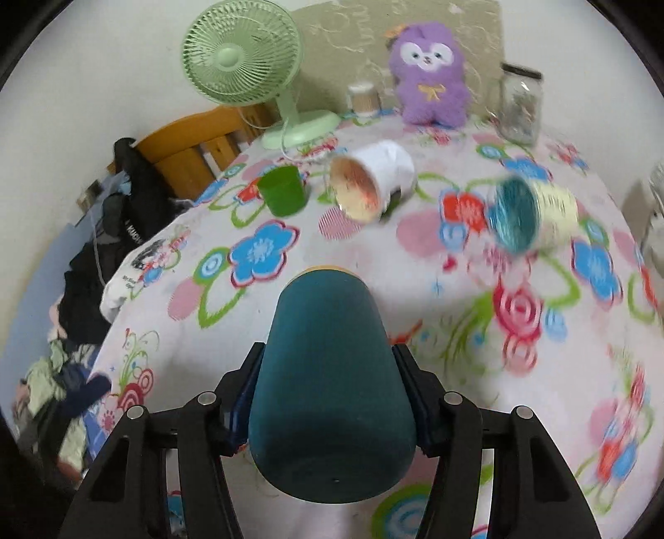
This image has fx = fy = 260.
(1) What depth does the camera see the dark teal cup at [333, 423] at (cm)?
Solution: 5.5 cm from the camera.
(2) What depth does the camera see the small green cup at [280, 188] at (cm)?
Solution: 26.4 cm from the camera.
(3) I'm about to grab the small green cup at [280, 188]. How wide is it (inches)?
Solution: Just about 1.9 in.
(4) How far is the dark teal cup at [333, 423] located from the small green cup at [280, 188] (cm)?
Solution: Best guess: 25.7 cm.
